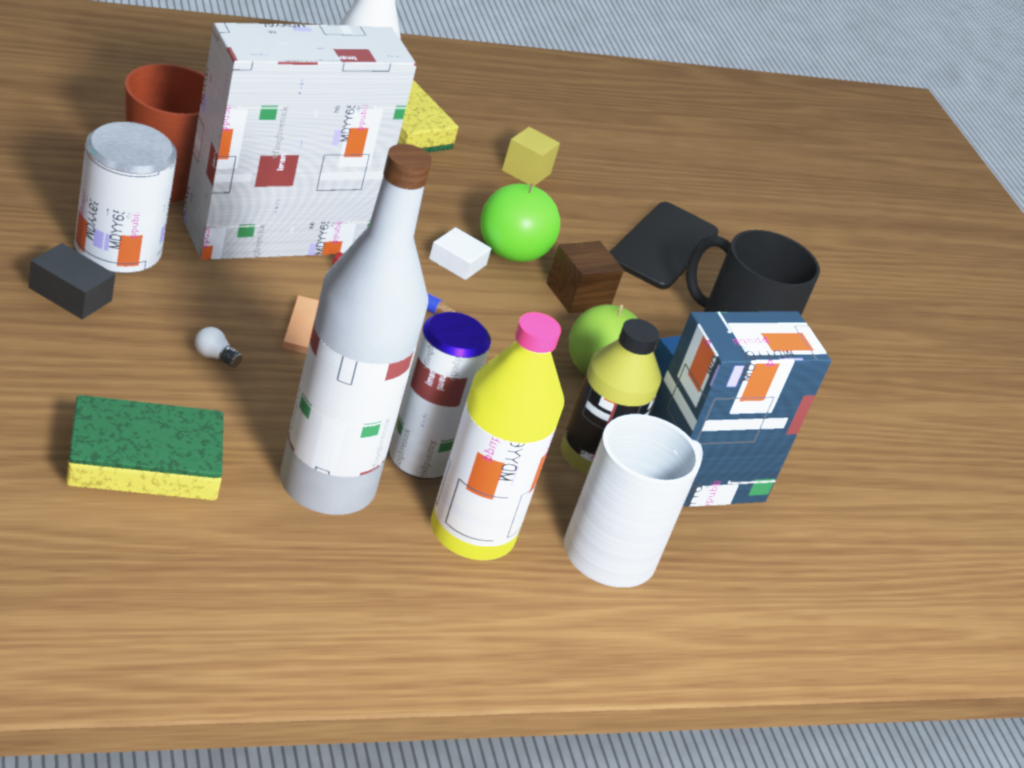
Straight-line distance, the block at (460, 253) to the bottle at (500, 445): 0.38 m.
The phone at (661, 244) and the cube at (584, 276) are 0.17 m apart.
The range from the camera to the point at (672, 214) is 1.77 m.
